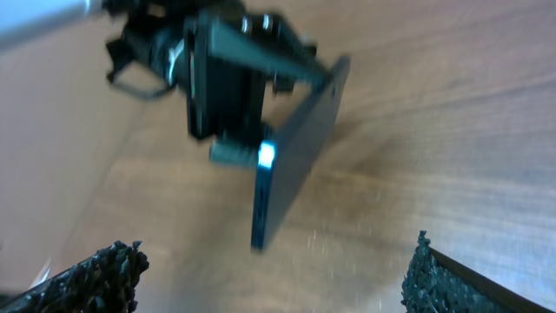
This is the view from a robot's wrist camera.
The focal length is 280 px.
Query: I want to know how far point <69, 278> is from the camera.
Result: 6.6cm.
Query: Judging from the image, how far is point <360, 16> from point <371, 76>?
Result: 15.0cm.
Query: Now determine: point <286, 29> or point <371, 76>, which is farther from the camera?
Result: Point <371, 76>.
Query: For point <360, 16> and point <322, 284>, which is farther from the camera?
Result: Point <360, 16>.
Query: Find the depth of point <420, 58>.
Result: 36.6cm.
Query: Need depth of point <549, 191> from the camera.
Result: 22.7cm.
